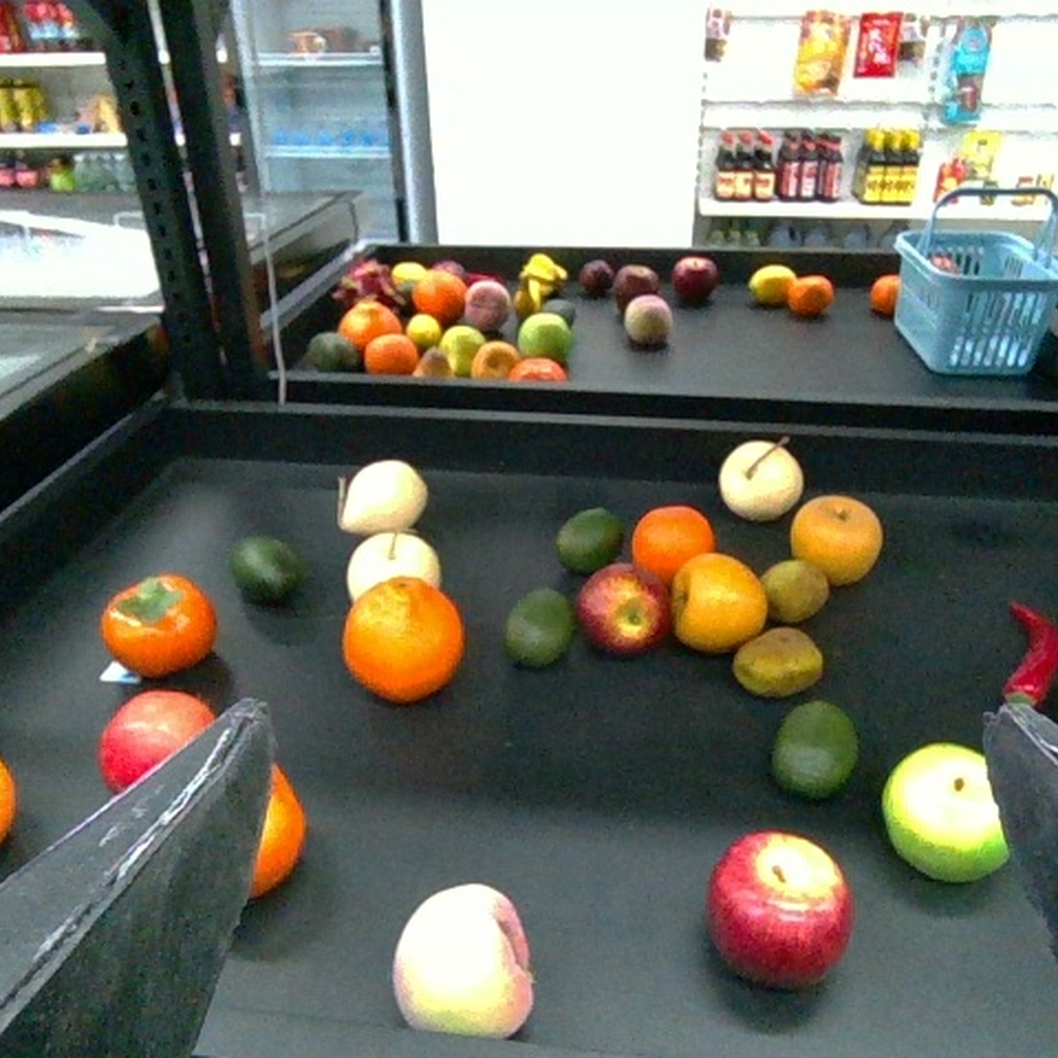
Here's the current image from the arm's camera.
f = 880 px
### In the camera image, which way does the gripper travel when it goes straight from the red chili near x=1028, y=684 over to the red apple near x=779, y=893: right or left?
left

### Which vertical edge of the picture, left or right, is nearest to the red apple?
right

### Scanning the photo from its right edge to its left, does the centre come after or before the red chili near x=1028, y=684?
after

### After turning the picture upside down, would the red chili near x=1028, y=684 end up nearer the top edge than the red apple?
no

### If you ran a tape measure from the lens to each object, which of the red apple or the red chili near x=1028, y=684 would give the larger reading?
the red chili

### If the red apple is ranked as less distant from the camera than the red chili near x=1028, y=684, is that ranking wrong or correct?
correct

